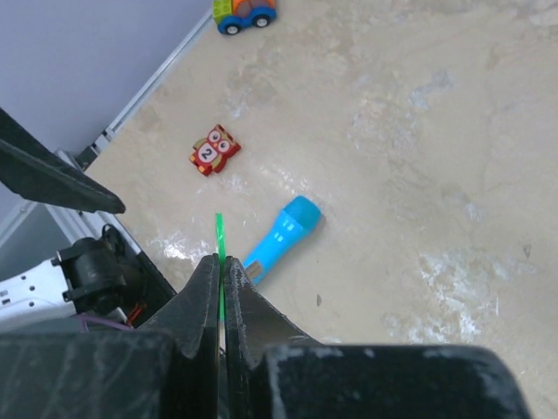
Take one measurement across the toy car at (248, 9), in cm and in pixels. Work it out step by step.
Physical span ≈ 9.5 cm
Edges: (212, 14), (274, 7)
Span in the image = √((274 - 212)² + (14 - 7)²) = 62 px
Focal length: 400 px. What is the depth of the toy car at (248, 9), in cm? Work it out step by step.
Distance = focal length · physical span / span in the image = 400 · 9.5 / 62 = 61.3 cm
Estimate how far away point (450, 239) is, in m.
0.473
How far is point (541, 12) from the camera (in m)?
0.486
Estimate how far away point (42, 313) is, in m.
0.462
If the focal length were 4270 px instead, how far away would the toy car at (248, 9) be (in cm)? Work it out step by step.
Distance = focal length · physical span / span in the image = 4270 · 9.5 / 62 = 654.3 cm
